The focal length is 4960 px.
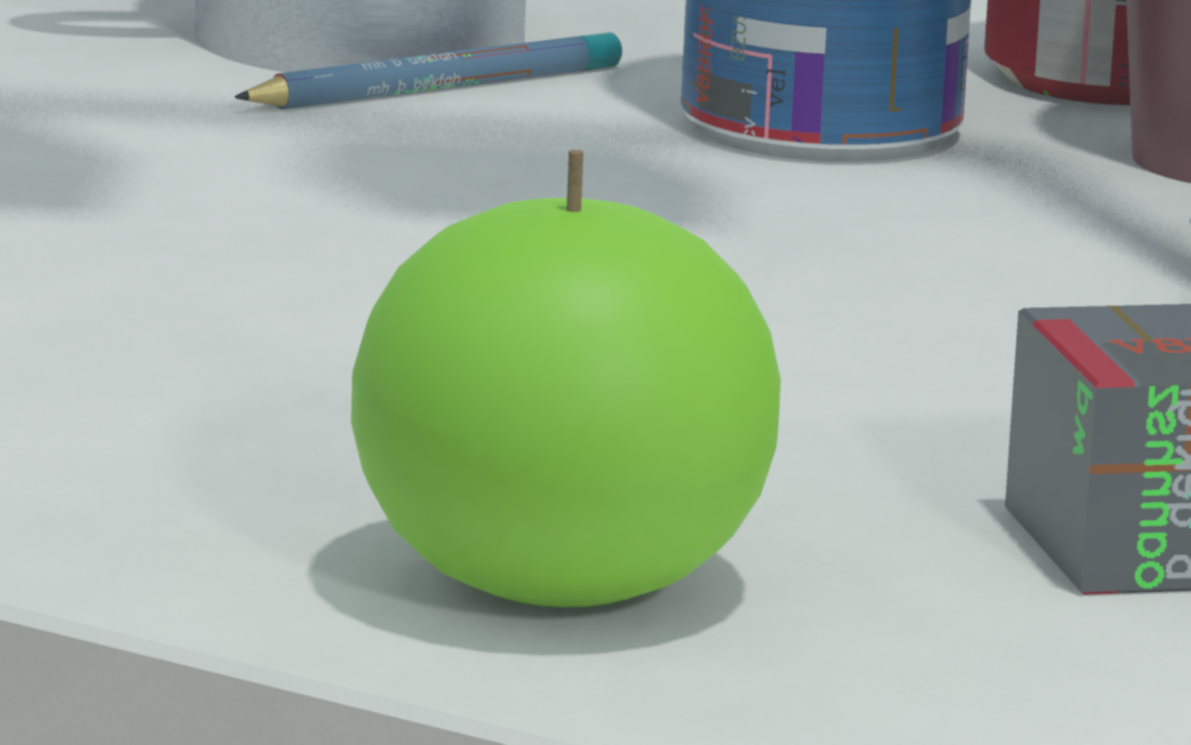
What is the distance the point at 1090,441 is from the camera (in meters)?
0.849

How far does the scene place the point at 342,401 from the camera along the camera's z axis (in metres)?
0.945

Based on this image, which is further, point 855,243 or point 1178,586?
point 855,243

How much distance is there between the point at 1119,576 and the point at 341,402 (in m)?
0.167

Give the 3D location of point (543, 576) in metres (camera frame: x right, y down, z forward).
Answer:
(-0.009, 0.034, 0.819)

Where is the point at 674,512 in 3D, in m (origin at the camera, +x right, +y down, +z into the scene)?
(0.013, 0.023, 0.815)

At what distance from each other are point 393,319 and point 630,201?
0.272 metres

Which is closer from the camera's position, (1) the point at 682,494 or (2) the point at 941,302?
(1) the point at 682,494

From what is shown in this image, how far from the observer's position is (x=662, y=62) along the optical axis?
1.213m

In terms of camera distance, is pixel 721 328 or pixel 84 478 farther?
pixel 84 478

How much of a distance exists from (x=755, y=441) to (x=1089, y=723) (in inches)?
2.90

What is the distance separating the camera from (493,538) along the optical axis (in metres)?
0.815

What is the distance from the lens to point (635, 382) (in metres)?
0.806

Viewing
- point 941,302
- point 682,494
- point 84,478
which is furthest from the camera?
point 941,302

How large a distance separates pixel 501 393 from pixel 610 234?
0.117 ft

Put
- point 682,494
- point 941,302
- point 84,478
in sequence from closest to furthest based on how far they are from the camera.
point 682,494
point 84,478
point 941,302

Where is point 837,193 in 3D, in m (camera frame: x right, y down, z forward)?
(0.054, -0.040, 1.104)

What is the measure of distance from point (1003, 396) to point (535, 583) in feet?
0.564

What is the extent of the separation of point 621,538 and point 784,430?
0.429ft

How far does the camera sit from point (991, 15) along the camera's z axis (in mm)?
1204

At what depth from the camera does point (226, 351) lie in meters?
0.973

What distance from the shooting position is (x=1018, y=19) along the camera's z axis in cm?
119.1

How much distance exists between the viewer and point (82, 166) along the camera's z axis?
3.610 ft
